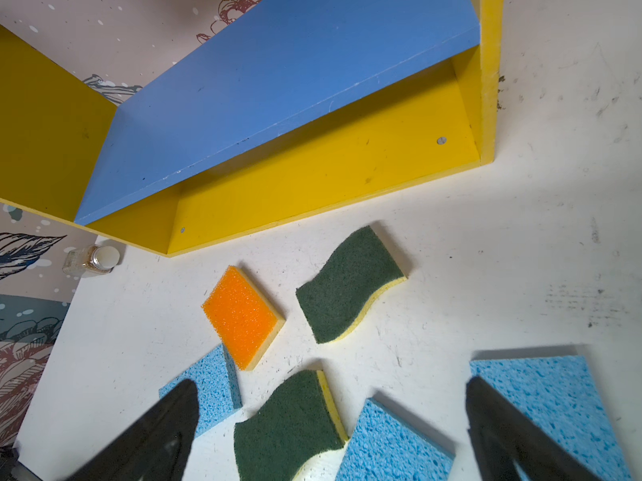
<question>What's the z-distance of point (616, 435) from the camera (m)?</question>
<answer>around 0.172 m</answer>
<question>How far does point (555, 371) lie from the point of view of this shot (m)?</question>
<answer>around 0.186 m</answer>
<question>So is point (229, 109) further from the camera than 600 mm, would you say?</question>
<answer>no</answer>
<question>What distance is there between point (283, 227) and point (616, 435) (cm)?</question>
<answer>around 35.3 cm</answer>
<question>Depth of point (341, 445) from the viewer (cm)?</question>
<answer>around 23.8 cm</answer>
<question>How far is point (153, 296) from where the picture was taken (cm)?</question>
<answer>around 47.9 cm</answer>
